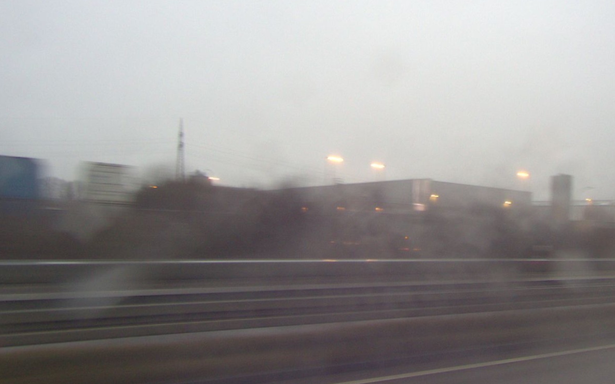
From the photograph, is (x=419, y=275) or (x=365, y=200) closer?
(x=419, y=275)

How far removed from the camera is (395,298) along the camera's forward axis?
659 centimetres

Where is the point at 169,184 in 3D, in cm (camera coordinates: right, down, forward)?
(-1012, -46, 3966)

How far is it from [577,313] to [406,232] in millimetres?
18224

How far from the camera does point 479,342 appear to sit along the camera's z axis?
6.60m

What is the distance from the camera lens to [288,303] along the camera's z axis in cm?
593

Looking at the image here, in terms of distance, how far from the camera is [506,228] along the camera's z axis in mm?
26607

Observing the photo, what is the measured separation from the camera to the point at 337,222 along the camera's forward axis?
77.5 feet

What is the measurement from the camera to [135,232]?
63.3 feet

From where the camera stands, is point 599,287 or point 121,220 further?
point 121,220

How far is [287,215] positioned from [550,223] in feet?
53.3

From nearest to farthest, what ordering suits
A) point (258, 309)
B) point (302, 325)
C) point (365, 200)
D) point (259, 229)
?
point (258, 309) < point (302, 325) < point (259, 229) < point (365, 200)

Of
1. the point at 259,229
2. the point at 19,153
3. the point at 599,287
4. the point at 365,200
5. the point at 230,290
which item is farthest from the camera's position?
the point at 19,153

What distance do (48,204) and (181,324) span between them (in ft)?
61.3

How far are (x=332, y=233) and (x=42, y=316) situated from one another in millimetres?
18217

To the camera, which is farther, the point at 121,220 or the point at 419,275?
the point at 121,220

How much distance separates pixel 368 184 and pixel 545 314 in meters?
20.0

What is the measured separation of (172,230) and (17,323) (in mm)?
15502

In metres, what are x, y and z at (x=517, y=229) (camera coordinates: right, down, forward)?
(11.39, 1.91, 26.65)

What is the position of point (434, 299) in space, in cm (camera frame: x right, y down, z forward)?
(177, 143, 687)

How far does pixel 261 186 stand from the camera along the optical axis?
21.7m

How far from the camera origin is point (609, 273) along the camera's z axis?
9.67 m

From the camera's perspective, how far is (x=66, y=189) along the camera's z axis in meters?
21.7
